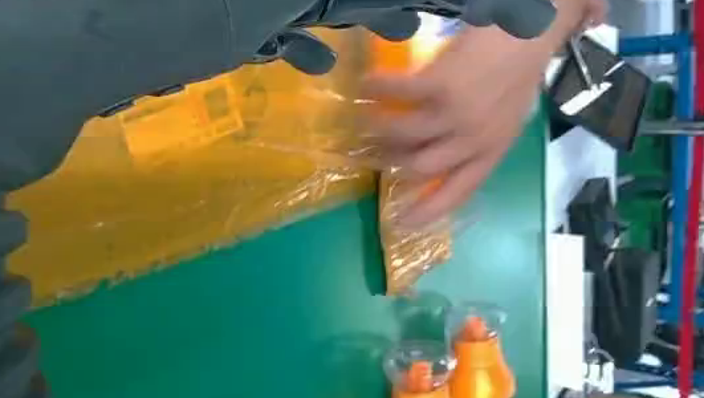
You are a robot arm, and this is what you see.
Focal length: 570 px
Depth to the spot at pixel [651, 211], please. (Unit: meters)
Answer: About 2.057 meters.
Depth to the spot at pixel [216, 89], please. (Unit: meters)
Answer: About 0.340 meters.
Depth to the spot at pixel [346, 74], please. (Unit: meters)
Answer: About 0.435 meters.
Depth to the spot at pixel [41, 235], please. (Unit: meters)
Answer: About 0.269 meters.
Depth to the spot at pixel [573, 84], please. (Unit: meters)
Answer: About 0.837 meters.
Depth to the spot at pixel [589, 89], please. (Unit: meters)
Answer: About 0.840 meters.
